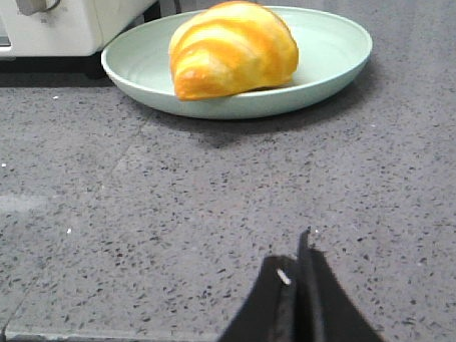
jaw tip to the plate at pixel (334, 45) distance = 31.2 centimetres
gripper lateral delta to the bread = left: 3.3 centimetres
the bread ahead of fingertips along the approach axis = 18.8 centimetres
